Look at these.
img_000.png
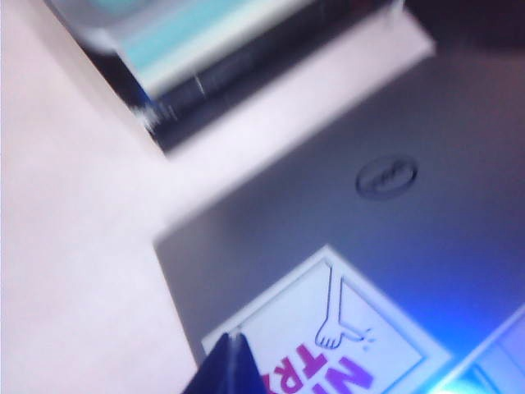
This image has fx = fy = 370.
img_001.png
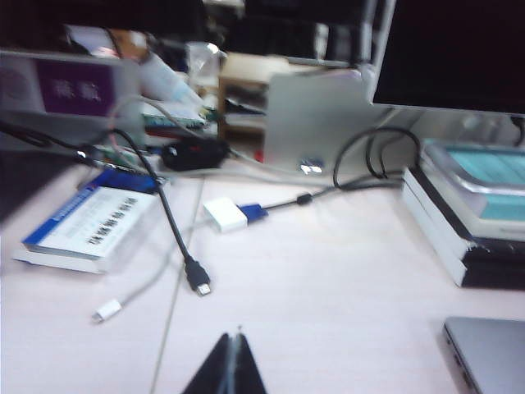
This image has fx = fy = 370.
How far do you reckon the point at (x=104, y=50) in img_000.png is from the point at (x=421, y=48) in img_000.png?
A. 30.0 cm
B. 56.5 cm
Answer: A
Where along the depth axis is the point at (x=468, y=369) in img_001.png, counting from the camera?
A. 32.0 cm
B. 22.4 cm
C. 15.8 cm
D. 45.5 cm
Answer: A
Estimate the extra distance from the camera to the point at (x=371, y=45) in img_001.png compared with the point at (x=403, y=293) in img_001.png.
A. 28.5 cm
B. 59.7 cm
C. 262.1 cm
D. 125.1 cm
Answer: A
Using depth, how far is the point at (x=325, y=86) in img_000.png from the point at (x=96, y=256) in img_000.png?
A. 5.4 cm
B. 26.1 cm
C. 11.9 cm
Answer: B
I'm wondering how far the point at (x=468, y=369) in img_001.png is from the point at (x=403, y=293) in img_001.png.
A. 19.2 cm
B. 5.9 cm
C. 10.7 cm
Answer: C
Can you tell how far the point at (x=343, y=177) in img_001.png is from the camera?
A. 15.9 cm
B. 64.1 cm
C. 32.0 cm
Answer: B
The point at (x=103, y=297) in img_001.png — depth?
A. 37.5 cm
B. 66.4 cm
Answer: A
